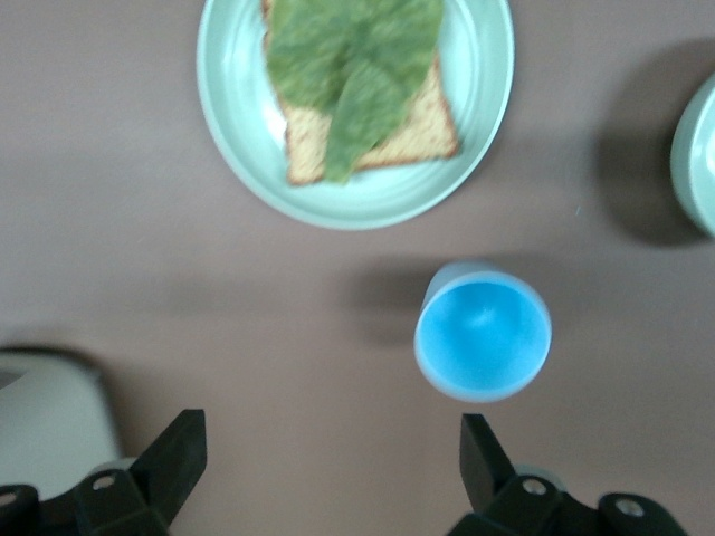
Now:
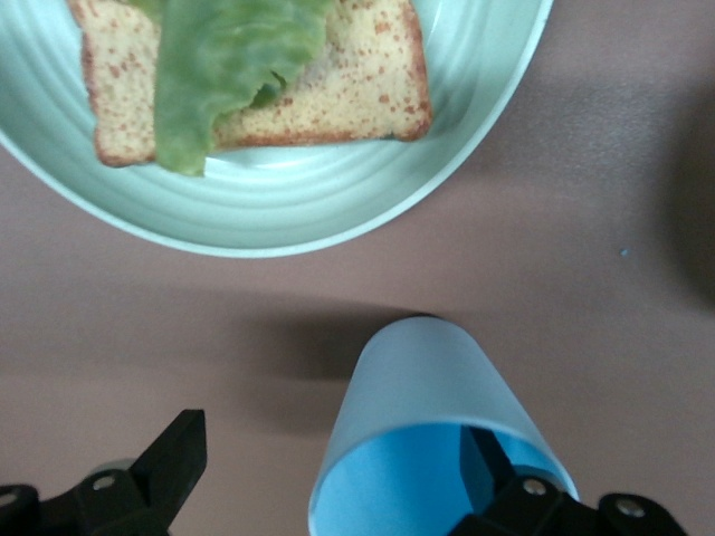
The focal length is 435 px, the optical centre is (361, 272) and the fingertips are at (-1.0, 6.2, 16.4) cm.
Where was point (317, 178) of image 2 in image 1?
[398, 184]
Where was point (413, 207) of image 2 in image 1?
[451, 194]
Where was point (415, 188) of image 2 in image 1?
[451, 183]
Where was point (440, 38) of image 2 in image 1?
[458, 109]
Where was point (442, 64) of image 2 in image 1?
[460, 121]
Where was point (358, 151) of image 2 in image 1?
[419, 168]
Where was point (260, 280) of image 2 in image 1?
[369, 244]
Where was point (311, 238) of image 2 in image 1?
[397, 214]
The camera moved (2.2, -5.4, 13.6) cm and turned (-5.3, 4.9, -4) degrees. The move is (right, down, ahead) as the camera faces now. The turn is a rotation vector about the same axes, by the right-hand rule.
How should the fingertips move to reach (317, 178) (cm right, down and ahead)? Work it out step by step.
In image 1: (398, 184)
Lens distortion: small
Corrected for the turn = (398, 184) rotated by (5.3, -4.9, 4) degrees = (369, 143)
Parallax in x = 369 − 317 = 52 px
Pixels from centre = 369 − 361 = 8 px
Depth = (focal length × move right − pixels from centre × move ahead) / parallax = (435 × 2.2 − 8 × 13.6) / 52 = (957 − 108.8) / 52 = 848.2 / 52 = 16.3 cm
Right of the camera = (x − centre x) × depth / focal length = (317 − 361) × 16.3 / 435 = -1.6 cm
Down from the camera = (y − centre y) × depth / focal length = (178 − 272) × 16.3 / 435 = -3.5 cm
From the fingertips = (right, down, depth) − fingertips = (-1.6, -3.5, 16.3) − (-1.0, 6.2, 16.4) = (-0.6, -9.7, -0.1) cm
Would the fingertips close on that exact spot? no
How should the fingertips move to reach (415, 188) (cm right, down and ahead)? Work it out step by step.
In image 1: (451, 183)
Lens distortion: small
Corrected for the turn = (451, 183) rotated by (5.3, -4.9, 4) degrees = (422, 147)
Parallax in y = 147 − 188 = -41 px
Pixels from centre = 147 − 272 = -125 px
Depth = (focal length × move down − pixels from centre × move ahead) / parallax = (435 × (-5.4) − (-125) × 13.6) / (-41) = (-2349 − (-1700)) / (-41) = -649 / (-41) = 15.8 cm
Right of the camera = (x − centre x) × depth / focal length = (415 − 361) × 15.8 / 435 = 2.0 cm
Down from the camera = (y − centre y) × depth / focal length = (188 − 272) × 15.8 / 435 = -3.1 cm
From the fingertips = (right, down, depth) − fingertips = (2.0, -3.1, 15.8) − (-1.0, 6.2, 16.4) = (3.0, -9.3, -0.6) cm
Would the fingertips close on that exact spot? no
